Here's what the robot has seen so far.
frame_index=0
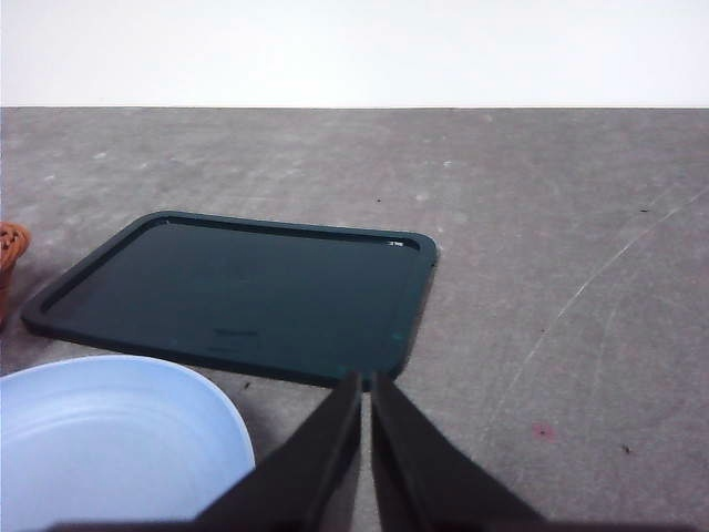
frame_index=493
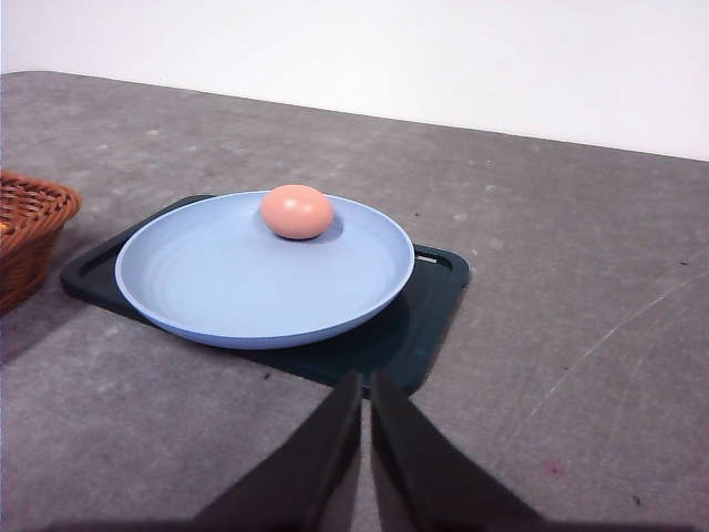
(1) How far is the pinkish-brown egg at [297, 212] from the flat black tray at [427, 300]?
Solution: About 120 millimetres
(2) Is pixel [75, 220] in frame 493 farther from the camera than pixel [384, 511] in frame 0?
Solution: Yes
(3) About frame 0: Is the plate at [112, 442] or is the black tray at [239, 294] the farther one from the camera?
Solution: The black tray
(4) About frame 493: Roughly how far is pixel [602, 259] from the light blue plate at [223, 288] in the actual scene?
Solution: About 304 millimetres
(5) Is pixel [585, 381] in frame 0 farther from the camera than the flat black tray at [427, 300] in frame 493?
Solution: No
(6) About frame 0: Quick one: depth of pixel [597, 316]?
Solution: About 317 millimetres
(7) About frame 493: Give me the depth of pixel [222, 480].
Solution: About 233 millimetres
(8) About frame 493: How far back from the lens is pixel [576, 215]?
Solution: About 488 millimetres
